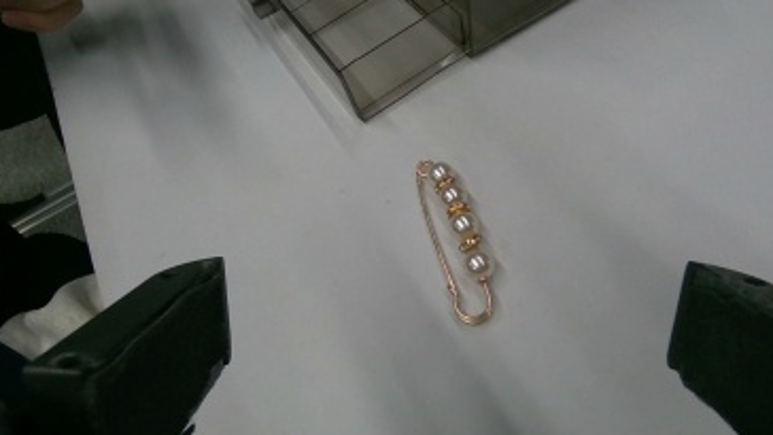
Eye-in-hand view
How far back from the lens is the pin? Answer in a sentence.
The depth of the pin is 19.4 cm.

I'm about to grab the pin. How wide is it? Answer in a sentence.
The width across the pin works out to 1.8 cm.

